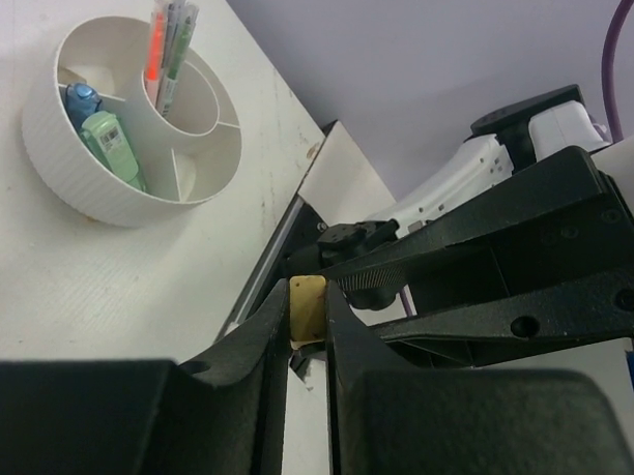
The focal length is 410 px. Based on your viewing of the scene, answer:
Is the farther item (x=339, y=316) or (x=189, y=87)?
(x=189, y=87)

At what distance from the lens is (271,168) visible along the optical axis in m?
0.527

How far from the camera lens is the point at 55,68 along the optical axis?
0.824 ft

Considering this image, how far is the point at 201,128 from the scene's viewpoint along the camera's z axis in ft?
1.053

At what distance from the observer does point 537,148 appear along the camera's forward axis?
40.8 centimetres

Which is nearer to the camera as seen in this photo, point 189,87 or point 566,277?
point 566,277

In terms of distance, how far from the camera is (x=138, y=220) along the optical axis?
0.321m

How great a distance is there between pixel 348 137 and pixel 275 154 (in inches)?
7.43

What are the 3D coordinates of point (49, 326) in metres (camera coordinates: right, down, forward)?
(-0.195, 0.065, 0.296)

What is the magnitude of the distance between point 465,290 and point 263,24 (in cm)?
54.5

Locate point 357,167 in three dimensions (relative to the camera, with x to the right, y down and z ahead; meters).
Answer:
(0.069, -0.118, 0.677)

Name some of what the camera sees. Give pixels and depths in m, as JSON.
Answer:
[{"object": "organizer", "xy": [84, 174], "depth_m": 0.270}]

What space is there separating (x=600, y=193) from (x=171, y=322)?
0.339m

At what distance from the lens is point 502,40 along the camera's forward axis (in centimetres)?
51.1

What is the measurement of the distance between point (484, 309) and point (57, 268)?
0.306 meters

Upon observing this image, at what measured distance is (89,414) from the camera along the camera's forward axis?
0.116ft

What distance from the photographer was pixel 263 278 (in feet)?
1.510

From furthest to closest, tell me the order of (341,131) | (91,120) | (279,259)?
(341,131), (279,259), (91,120)
